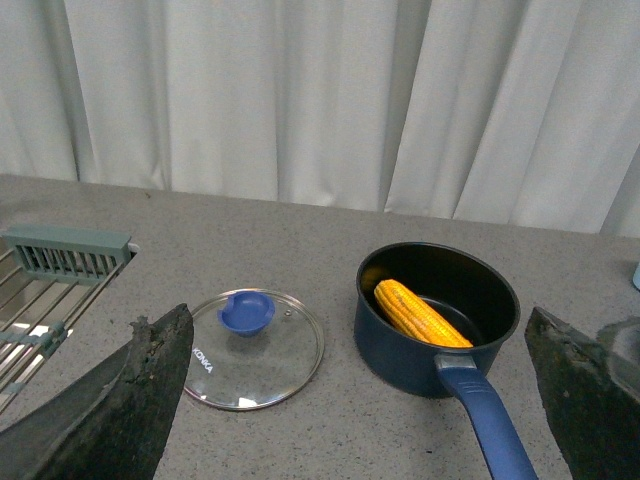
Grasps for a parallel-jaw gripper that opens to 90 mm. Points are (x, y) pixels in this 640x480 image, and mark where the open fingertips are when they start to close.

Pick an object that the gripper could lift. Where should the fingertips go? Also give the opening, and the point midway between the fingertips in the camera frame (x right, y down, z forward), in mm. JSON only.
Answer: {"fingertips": [[210, 335], [284, 328]], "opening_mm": 79, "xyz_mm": [-78, 93, 435]}

